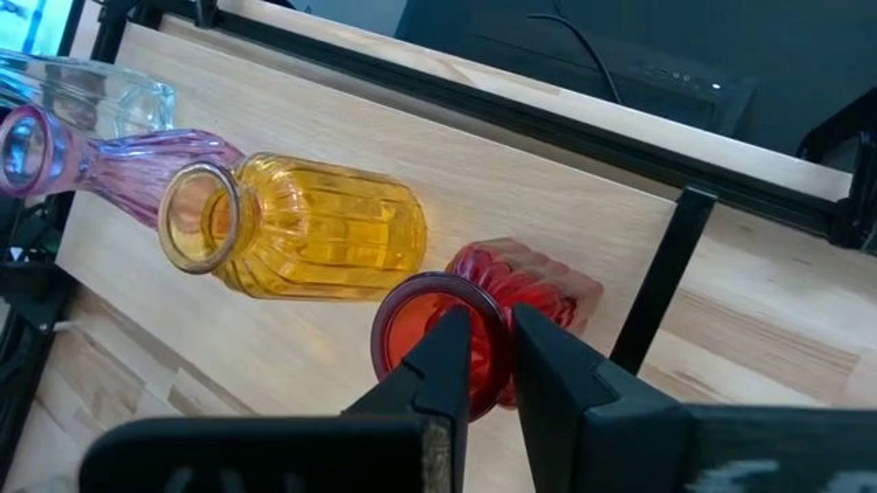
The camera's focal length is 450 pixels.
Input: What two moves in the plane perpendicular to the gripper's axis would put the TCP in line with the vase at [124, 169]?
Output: Lining the jaws up with the vase at [124, 169] requires a translation of 16.1 centimetres to the left and 1.8 centimetres up.
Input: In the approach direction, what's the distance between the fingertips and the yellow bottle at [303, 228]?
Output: To be level with the yellow bottle at [303, 228], the gripper must still advance 5.1 centimetres.
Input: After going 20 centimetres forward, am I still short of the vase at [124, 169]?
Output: no
